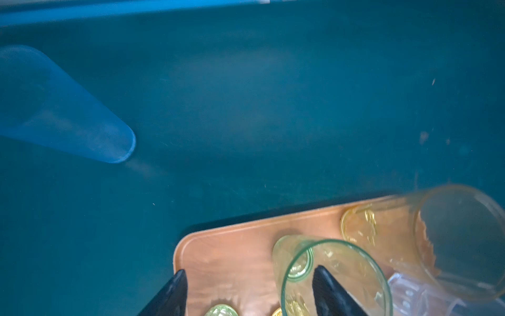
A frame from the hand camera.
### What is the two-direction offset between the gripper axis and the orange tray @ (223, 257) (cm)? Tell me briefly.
It's 3.6 centimeters left and 13.8 centimeters down.

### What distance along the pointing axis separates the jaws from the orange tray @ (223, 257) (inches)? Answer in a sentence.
The axial distance from the jaws to the orange tray @ (223, 257) is 5.0 inches.

